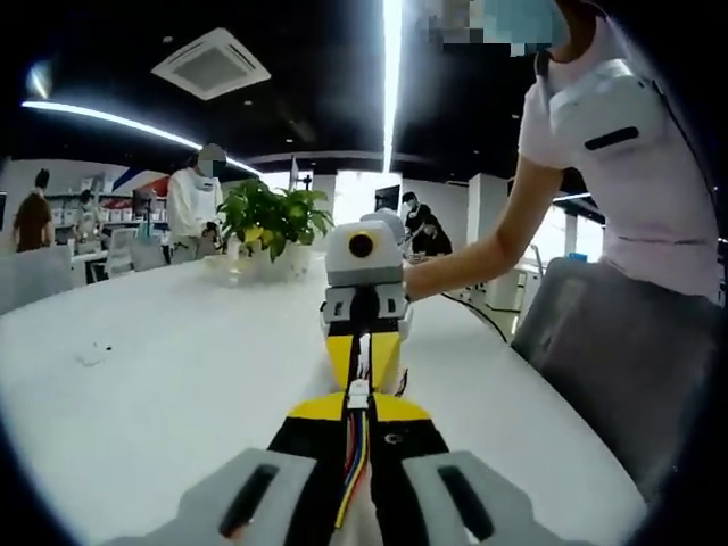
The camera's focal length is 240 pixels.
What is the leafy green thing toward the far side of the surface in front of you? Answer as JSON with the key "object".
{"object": "potted plant"}
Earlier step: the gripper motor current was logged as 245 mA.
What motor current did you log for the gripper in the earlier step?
245 mA
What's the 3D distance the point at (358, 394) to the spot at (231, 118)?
4.51 m
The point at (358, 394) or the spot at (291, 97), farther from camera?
The spot at (291, 97)
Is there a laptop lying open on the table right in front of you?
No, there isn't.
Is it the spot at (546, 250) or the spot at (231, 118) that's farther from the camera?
The spot at (546, 250)
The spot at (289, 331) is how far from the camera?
0.36 m
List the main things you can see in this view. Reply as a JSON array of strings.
["white table", "potted plant", "people", "grey chair", "ceiling lights", "ceiling air vent", "coloured wires", "grey, black and yellow gripper parts"]
